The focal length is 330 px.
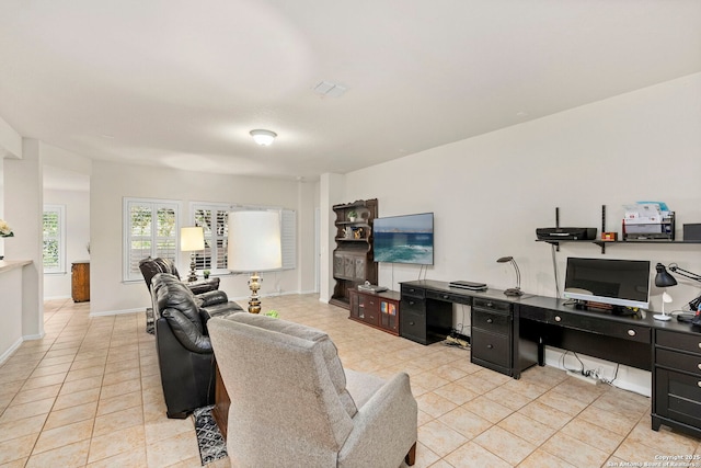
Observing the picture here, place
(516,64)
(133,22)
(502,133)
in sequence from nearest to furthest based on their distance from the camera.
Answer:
(133,22)
(516,64)
(502,133)

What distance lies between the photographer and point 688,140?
2705mm

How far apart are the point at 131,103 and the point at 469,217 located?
3983mm

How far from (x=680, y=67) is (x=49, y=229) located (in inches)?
406

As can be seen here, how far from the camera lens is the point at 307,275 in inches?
309

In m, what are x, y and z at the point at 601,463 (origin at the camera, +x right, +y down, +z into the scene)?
(1.53, 1.39, 2.02)

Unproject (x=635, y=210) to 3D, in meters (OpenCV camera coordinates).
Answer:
(2.38, -0.19, 2.78)

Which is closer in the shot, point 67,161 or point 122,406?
point 122,406

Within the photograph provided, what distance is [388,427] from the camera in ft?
5.39

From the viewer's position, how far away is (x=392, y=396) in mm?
1699

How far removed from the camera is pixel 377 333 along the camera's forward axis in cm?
470

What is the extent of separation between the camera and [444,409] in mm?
2650

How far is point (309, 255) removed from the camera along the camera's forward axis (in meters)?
7.86

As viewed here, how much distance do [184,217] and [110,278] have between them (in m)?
1.61

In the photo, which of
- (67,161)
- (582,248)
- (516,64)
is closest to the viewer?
(516,64)

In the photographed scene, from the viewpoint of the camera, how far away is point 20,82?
279 centimetres

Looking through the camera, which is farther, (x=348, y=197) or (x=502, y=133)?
(x=348, y=197)

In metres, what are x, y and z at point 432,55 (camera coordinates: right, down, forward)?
(0.59, -1.29, 2.39)

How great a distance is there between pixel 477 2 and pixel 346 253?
482 cm

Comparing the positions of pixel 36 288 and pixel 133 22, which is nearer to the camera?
pixel 133 22

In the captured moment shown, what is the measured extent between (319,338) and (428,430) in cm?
159

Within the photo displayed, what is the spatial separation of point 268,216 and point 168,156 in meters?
4.03

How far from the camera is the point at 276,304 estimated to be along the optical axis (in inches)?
259
